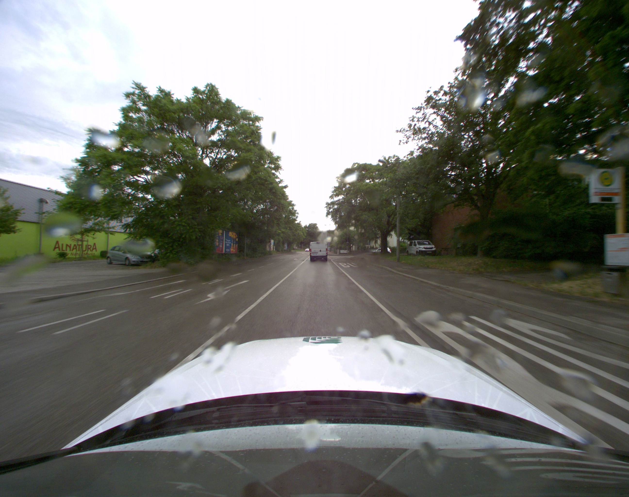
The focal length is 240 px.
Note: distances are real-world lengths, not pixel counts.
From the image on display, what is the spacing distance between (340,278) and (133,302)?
8.23 meters

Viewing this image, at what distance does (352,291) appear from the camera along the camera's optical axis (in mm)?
8163

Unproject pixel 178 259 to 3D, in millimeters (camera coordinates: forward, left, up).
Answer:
(17580, 10463, -917)

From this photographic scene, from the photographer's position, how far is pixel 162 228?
17671 mm

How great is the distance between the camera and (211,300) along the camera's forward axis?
704cm

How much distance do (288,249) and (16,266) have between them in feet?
199

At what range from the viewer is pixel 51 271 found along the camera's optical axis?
13549 millimetres

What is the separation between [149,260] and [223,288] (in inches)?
518

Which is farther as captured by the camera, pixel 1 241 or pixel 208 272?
pixel 1 241

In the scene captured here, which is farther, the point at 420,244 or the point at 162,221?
the point at 420,244

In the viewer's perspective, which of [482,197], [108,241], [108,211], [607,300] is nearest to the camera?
[607,300]

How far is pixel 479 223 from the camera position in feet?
52.3

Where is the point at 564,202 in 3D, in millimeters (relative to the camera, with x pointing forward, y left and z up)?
(10034, -10449, 1870)

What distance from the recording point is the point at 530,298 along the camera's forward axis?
6.20 metres

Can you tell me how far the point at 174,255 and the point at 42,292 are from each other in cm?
967

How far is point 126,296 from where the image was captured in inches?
303

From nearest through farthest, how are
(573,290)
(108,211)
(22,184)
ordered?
1. (573,290)
2. (108,211)
3. (22,184)

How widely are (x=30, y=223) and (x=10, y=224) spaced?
9.65 m

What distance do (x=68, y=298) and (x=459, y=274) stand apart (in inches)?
627

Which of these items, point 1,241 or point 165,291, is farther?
point 1,241

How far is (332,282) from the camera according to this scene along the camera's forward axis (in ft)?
34.9

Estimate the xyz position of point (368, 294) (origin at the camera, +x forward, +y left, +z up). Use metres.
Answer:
(7.78, -1.63, -1.53)

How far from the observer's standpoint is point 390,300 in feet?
22.7
